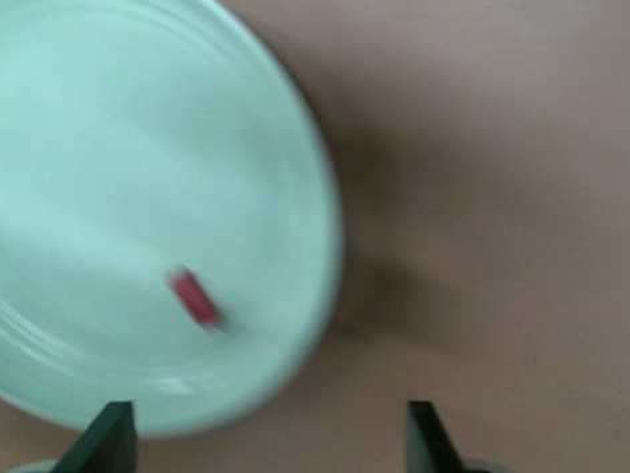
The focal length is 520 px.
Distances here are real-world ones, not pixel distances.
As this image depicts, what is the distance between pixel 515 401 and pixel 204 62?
19.4 centimetres

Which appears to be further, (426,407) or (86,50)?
(86,50)

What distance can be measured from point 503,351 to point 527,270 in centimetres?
3.8

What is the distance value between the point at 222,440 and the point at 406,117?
180 mm

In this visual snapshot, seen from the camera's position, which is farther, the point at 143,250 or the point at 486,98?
the point at 143,250

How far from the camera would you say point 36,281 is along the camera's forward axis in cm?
23.5

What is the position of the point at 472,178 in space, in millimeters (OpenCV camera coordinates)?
(60, -22, 200)

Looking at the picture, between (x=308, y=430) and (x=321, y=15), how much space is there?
0.610 feet

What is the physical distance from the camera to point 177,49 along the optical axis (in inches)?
7.47

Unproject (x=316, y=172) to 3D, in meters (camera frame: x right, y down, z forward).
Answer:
(0.000, -0.022, 0.183)

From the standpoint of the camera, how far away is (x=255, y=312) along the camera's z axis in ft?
0.73

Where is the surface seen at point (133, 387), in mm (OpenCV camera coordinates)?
(-84, 70, 239)

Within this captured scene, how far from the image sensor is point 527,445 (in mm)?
241

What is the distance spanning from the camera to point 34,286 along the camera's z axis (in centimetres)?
23.6

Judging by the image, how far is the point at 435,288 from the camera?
21.8 cm

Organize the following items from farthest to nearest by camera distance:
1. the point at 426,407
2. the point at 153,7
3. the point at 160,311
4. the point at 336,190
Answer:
the point at 160,311
the point at 336,190
the point at 153,7
the point at 426,407

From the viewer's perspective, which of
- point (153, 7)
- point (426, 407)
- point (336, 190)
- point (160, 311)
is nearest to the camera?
point (426, 407)

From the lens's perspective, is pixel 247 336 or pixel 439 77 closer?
pixel 439 77

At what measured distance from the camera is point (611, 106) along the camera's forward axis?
0.607 ft

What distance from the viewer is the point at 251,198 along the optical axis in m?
0.21

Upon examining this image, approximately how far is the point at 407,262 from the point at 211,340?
0.09 metres

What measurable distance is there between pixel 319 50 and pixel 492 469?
0.20 metres

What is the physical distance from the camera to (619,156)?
191 millimetres
